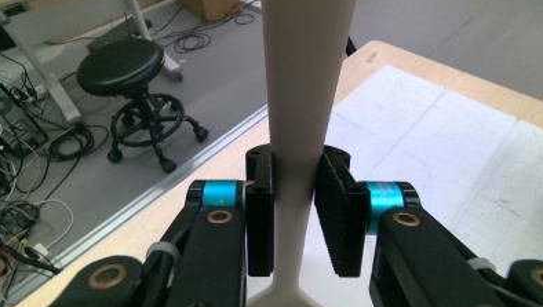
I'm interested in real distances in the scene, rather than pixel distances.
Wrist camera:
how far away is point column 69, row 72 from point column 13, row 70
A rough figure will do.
1 ft
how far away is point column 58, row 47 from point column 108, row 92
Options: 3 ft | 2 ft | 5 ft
5 ft
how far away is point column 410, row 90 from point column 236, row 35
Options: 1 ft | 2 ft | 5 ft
5 ft
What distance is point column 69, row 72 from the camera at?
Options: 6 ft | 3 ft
6 ft
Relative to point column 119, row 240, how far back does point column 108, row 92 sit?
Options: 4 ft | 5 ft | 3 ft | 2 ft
2 ft
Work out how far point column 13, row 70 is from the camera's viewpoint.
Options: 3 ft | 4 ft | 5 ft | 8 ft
5 ft
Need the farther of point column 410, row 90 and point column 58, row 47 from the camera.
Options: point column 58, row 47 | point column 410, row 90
point column 58, row 47
